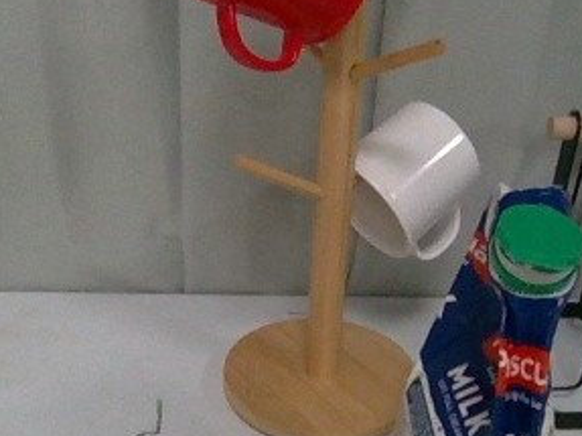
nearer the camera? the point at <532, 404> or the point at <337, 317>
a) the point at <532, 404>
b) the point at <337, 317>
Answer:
a)
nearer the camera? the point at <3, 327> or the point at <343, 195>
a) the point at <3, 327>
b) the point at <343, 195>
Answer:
b)
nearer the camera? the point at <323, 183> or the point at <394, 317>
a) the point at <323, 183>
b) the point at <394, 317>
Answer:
a)
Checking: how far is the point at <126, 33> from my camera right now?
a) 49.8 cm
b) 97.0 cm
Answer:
a)
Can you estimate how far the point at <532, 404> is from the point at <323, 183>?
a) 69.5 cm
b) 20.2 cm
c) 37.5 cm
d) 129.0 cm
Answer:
b)
